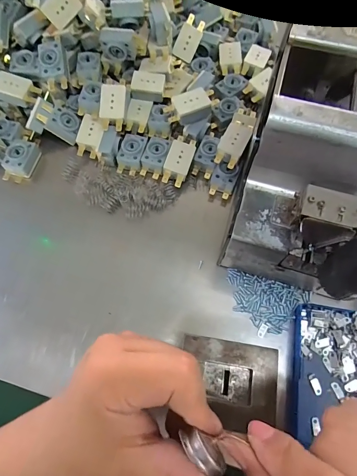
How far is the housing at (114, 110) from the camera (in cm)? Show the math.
Opposite edges: (120, 84), (117, 131)
Physical size ≈ 5.2 cm
Size in pixels = √((120 − 117)² + (131 − 84)²) = 47 px
Focal length ≈ 310 px
Depth = focal length × physical size / size in pixels = 310 × 5.2 / 47 = 34.3 cm
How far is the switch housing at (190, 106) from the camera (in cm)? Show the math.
Opposite edges: (163, 111), (208, 95)
Physical size ≈ 5.3 cm
Size in pixels = √((208 − 163)² + (111 − 95)²) = 48 px
Depth = focal length × physical size / size in pixels = 310 × 5.3 / 48 = 34.2 cm
